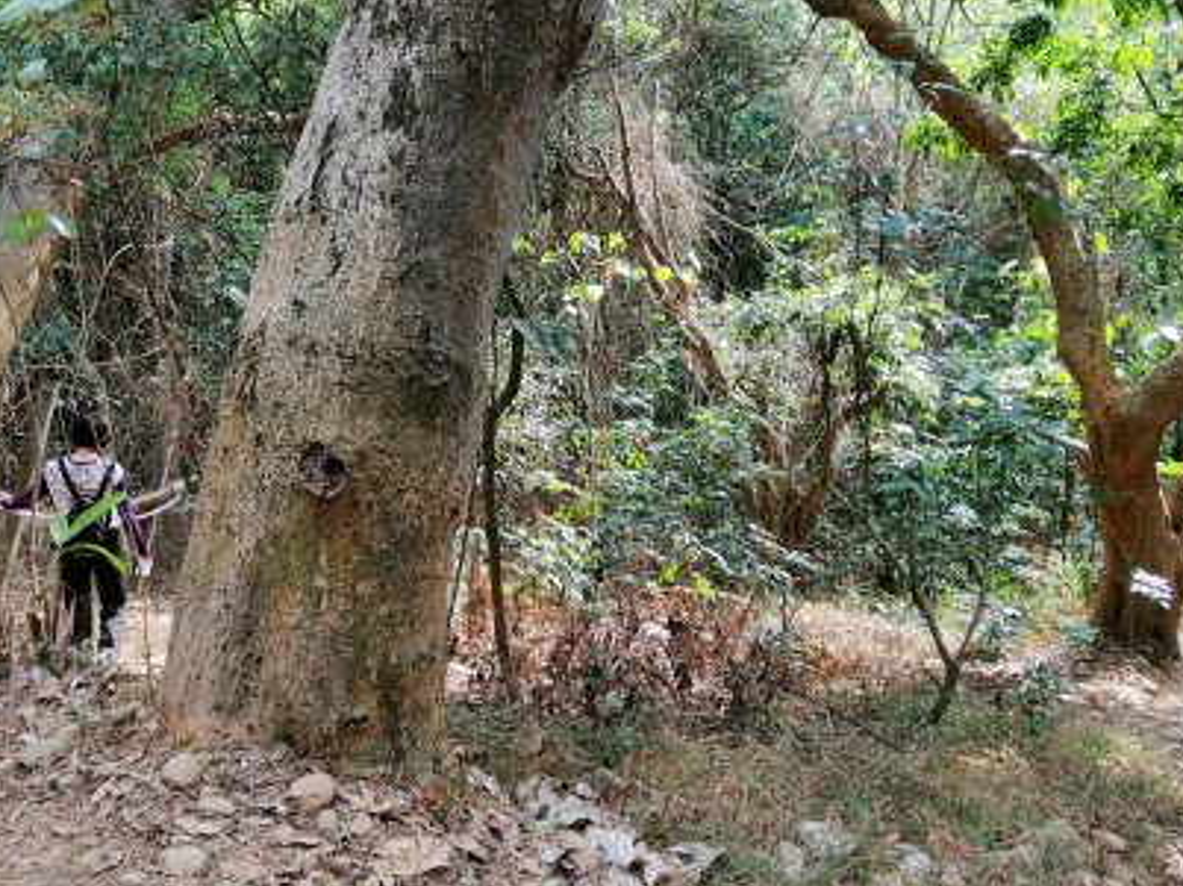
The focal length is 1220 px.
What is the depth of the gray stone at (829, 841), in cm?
428.1
